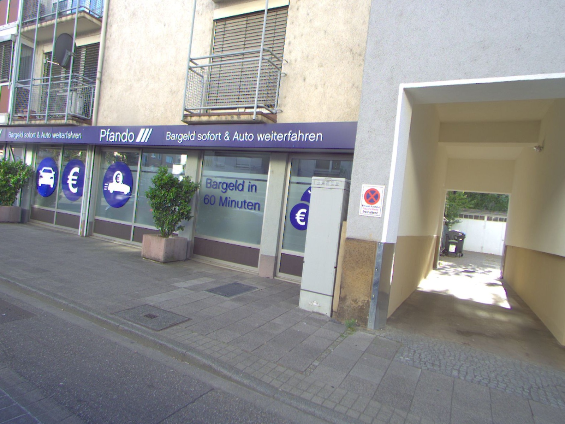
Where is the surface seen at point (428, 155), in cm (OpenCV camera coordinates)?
(315, -118, 759)

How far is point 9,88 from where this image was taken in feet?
35.3

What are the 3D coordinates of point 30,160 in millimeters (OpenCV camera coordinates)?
(-8093, -1587, 11188)

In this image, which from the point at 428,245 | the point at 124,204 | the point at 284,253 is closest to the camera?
the point at 284,253

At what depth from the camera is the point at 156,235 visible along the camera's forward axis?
25.1 feet

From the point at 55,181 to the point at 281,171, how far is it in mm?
7869

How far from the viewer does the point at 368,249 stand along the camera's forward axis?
458 centimetres

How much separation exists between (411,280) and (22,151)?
40.8 feet

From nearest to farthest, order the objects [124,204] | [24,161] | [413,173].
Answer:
1. [413,173]
2. [124,204]
3. [24,161]

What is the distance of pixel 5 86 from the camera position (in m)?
11.0

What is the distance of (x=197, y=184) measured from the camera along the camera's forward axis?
7687 millimetres

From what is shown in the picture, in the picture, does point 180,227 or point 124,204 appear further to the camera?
point 124,204

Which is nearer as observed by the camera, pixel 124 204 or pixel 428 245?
pixel 124 204

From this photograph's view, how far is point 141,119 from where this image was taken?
349 inches

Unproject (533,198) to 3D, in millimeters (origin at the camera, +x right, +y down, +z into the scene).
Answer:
(6004, -298, 8406)

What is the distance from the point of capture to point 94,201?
9.68 meters

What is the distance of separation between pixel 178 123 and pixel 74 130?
3.26 meters

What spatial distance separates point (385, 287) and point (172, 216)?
4809mm

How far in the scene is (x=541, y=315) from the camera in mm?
6491

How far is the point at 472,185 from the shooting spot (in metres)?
13.2

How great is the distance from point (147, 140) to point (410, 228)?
599cm

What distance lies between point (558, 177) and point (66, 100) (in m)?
11.5

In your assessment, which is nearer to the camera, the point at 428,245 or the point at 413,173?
the point at 413,173
